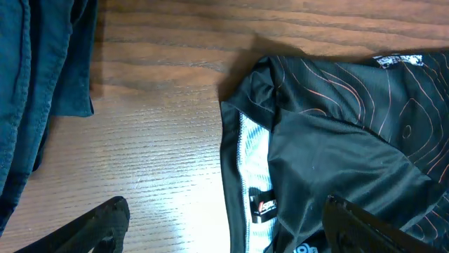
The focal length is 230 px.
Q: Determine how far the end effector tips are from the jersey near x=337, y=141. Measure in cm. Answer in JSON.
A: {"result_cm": 15.8}
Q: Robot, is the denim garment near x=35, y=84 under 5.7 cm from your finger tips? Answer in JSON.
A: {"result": false}
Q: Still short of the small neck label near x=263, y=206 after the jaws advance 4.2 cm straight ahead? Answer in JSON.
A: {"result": true}
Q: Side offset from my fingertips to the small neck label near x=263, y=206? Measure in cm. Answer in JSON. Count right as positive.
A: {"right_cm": 3.6}
